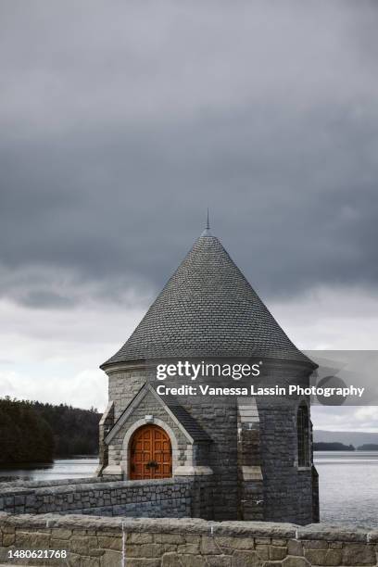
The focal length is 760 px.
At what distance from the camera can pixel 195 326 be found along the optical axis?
23.3 m

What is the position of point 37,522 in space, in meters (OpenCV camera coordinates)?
(-1.89, 2.97, 9.43)

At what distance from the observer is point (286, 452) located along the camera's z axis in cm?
2247

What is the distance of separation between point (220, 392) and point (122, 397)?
3.42m

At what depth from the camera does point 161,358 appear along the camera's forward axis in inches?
896

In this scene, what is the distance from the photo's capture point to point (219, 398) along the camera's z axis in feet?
72.3

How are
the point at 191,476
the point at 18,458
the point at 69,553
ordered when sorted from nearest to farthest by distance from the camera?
the point at 69,553 < the point at 191,476 < the point at 18,458

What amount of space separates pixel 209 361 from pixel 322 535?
562 inches

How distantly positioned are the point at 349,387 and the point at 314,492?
427cm

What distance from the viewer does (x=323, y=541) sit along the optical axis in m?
8.16

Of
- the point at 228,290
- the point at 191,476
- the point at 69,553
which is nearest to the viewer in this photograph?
the point at 69,553

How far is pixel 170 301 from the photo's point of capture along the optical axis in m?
24.9

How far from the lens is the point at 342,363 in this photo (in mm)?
27219

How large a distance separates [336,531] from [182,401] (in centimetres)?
1427

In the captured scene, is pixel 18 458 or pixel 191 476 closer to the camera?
pixel 191 476

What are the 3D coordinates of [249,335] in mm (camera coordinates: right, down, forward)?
(1866, 1609, 23250)

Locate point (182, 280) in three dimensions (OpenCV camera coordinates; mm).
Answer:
(-233, -109, 25312)

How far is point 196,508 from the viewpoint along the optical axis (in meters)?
19.8

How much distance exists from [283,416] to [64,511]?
995cm

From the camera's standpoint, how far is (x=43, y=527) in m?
9.39

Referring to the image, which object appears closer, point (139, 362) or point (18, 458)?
point (139, 362)

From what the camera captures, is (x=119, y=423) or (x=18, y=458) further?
(x=18, y=458)

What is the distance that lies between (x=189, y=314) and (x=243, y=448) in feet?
15.6
